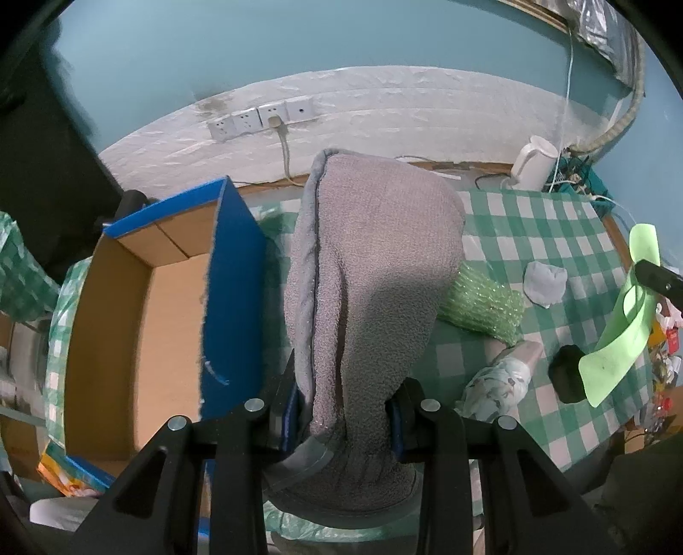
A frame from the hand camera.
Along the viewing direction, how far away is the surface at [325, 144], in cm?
75.7 cm

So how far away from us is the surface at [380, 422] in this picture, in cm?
8.5 cm

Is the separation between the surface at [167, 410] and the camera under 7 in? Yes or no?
no

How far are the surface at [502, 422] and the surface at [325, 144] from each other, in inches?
34.0 in

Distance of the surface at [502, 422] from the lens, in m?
0.064 m

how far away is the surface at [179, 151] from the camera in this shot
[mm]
683 mm

